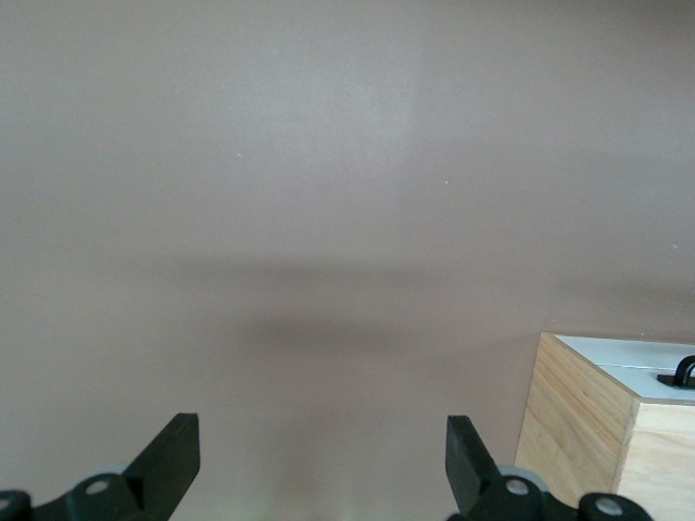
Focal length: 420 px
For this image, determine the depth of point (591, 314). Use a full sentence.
The estimated depth of point (591, 314) from the camera is 0.624 m.

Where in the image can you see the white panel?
(641, 363)

